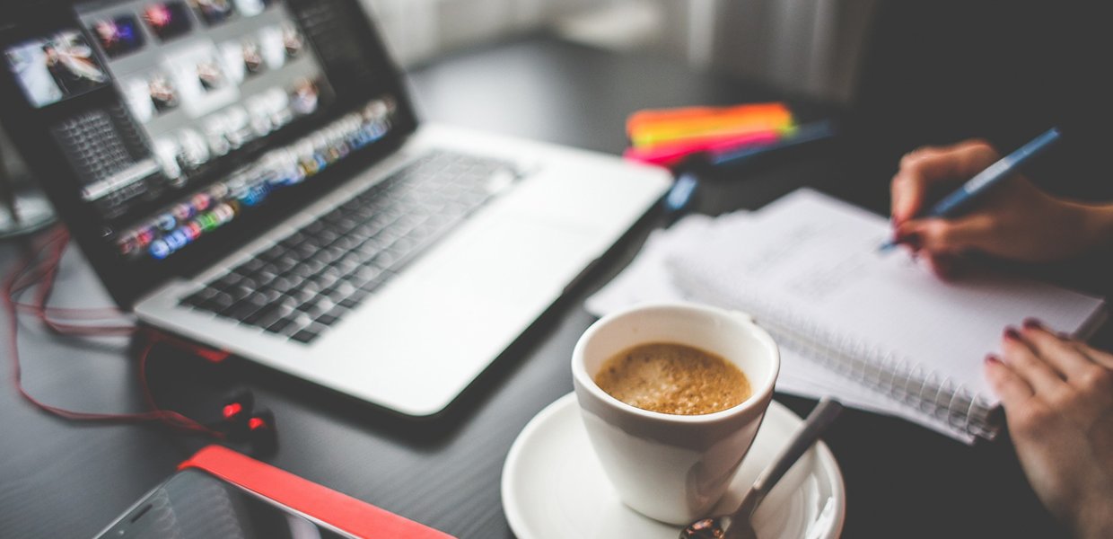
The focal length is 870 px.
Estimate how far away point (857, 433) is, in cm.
41.5
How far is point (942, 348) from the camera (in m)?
0.446
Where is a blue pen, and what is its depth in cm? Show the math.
Pixel: (987, 178)
Endpoints: (880, 250), (1058, 131)
Size in pixels = √((1058 - 880)² + (250 - 131)²) = 214 px
Real size ≈ 12.4 cm
Depth = focal length × real size / size in pixels = 870 × 12.4 / 214 = 50.4 cm
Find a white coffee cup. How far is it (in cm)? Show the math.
Pixel: (672, 441)
Endpoints: (657, 519), (690, 305)
Size in pixels = √((690 - 657)² + (519 - 305)²) = 217 px
Real size ≈ 8.7 cm
Depth = focal length × real size / size in pixels = 870 × 8.7 / 217 = 34.9 cm
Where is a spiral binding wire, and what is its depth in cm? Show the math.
Pixel: (862, 361)
Endpoints: (677, 274), (1000, 428)
Size in pixels = √((1000 - 677)² + (428 - 274)²) = 358 px
Real size ≈ 17.9 cm
Depth = focal length × real size / size in pixels = 870 × 17.9 / 358 = 43.5 cm
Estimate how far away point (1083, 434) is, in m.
0.393
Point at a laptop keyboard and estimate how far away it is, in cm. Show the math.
Pixel: (352, 247)
Endpoints: (223, 316), (508, 163)
Size in pixels = √((508 - 223)² + (316 - 163)²) = 323 px
Real size ≈ 19.9 cm
Depth = focal length × real size / size in pixels = 870 × 19.9 / 323 = 53.6 cm
